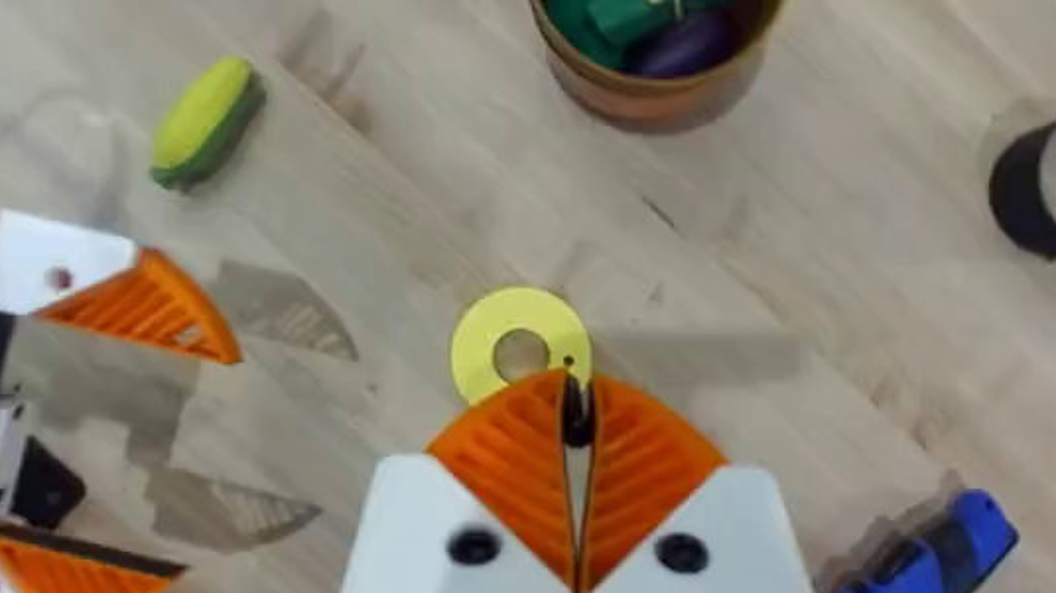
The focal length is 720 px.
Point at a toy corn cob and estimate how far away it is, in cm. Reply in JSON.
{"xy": [203, 127], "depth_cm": 43.0}
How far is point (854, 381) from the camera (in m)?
0.48
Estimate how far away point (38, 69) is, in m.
0.45
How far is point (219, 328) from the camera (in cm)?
30.3
